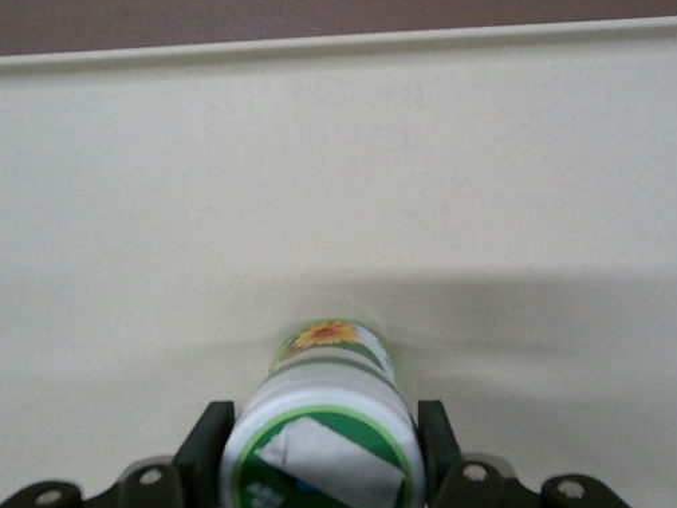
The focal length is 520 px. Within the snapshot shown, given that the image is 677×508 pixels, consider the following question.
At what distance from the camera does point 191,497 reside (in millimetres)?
114

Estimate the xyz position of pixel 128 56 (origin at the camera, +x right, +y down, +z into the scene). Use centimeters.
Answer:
(-8.4, -7.9, 20.6)

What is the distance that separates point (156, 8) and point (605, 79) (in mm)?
181

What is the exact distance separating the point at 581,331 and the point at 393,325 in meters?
0.077

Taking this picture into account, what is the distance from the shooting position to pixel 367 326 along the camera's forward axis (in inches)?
8.40

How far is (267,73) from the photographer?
0.206 m

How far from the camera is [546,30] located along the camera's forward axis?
0.193 metres

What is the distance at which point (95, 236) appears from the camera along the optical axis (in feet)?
0.715

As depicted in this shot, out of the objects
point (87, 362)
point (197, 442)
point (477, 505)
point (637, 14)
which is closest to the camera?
point (477, 505)

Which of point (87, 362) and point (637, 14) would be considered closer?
point (637, 14)

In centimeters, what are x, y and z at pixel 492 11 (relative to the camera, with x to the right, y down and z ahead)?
(6.1, -9.6, 19.8)

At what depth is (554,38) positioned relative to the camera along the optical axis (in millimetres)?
195

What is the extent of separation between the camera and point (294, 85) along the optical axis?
0.675 feet

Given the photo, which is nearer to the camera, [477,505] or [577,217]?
[477,505]

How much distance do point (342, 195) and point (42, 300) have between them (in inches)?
5.31

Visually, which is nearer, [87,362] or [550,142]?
[550,142]

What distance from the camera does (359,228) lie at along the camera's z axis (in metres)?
0.209

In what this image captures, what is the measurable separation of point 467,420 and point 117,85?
199 mm

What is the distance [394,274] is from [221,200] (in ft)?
0.251

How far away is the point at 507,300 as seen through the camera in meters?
0.208

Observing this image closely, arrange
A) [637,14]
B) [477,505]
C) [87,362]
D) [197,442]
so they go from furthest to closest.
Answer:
[87,362] > [637,14] > [197,442] > [477,505]

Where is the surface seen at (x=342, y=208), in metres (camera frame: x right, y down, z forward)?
(0.002, -0.019, 0.209)

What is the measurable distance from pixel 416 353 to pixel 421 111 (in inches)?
3.85
